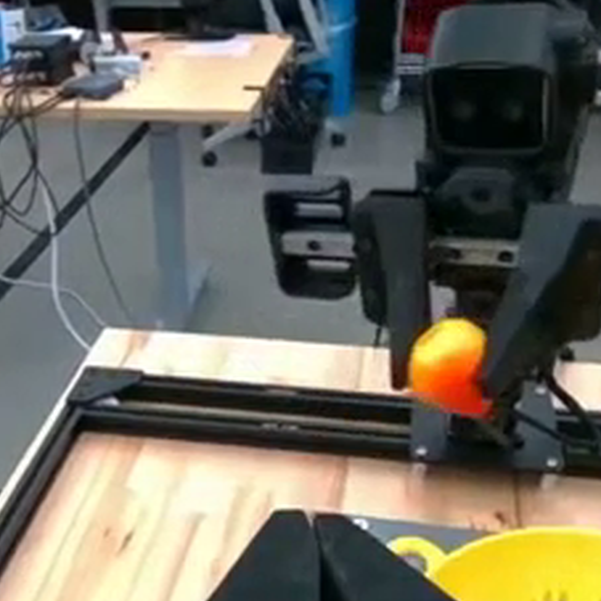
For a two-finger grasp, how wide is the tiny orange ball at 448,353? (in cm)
2.3
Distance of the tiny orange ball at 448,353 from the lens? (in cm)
28.7
